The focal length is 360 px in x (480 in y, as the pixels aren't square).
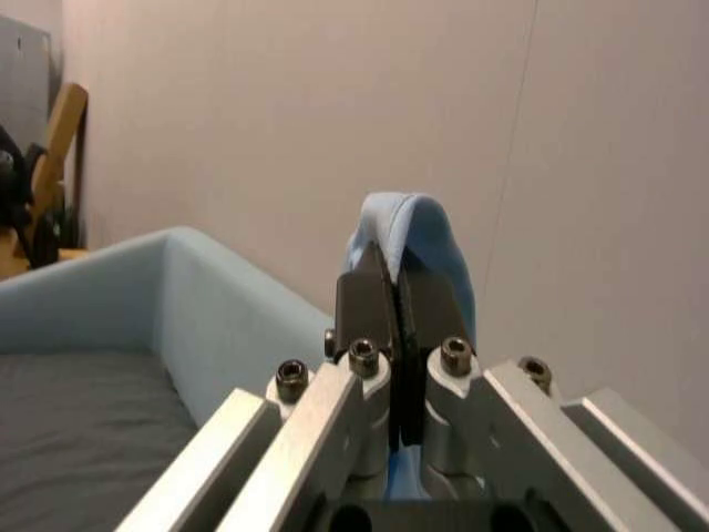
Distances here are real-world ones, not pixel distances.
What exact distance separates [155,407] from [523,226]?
3.545ft

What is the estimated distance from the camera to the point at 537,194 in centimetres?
54.9

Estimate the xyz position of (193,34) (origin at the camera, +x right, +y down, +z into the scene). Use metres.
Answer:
(-0.657, -0.729, 1.491)

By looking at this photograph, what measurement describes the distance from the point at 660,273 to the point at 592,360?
0.116 metres

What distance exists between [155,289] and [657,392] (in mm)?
1441

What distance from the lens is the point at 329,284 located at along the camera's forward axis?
88.6 centimetres

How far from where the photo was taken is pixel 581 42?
0.515 m

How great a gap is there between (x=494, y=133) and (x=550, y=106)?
86mm

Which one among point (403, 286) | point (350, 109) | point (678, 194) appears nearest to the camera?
point (403, 286)

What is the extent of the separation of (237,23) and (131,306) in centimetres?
85.2

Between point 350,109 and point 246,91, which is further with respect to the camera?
point 246,91

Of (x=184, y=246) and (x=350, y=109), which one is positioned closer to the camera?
(x=350, y=109)

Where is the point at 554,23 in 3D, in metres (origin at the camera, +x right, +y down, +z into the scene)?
(0.311, -0.279, 0.543)

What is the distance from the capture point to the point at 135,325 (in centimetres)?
132.7

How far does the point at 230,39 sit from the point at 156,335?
874 mm

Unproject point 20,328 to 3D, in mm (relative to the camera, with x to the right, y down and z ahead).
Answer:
(-1056, 146, 1139)

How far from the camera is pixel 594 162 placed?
1.631 ft

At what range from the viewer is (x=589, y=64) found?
0.505 meters

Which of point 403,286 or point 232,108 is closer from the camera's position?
point 403,286

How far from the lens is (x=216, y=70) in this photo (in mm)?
1338

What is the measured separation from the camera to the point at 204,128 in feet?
4.582

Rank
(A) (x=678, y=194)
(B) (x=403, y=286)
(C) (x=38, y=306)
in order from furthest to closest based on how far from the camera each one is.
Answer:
(C) (x=38, y=306)
(A) (x=678, y=194)
(B) (x=403, y=286)

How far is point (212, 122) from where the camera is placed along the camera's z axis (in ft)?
4.431
